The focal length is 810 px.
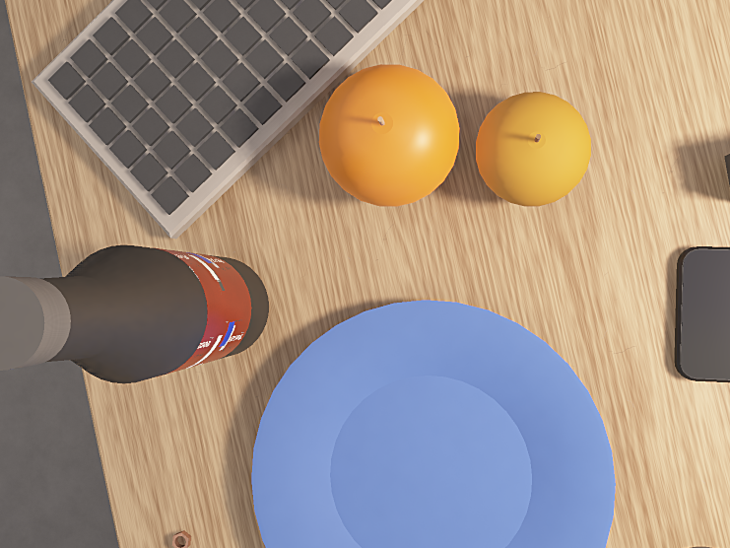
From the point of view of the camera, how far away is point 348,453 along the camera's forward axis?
0.473 meters

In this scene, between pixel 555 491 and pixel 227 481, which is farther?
pixel 227 481

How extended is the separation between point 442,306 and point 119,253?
188 millimetres

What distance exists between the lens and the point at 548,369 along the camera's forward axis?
1.473ft

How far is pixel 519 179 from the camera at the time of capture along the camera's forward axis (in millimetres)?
418

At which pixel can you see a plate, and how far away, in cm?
(432, 448), 46.7 cm

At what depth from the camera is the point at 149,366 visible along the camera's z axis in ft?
1.114

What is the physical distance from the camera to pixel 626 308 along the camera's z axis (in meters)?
0.458

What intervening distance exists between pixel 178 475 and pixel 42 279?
0.241 meters

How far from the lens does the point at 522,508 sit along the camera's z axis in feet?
1.509

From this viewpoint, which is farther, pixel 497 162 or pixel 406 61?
pixel 406 61

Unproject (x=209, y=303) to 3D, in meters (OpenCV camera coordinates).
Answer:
(-0.072, 0.013, 0.374)

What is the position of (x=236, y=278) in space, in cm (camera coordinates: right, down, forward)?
(-6.9, 0.2, 43.5)

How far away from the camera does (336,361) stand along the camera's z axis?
1.528ft

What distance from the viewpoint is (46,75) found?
0.490 meters

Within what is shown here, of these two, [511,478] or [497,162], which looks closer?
[497,162]

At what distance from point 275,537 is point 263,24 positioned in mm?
296

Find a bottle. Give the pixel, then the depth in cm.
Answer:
[122,314], 31.2 cm

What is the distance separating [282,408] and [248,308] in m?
0.066
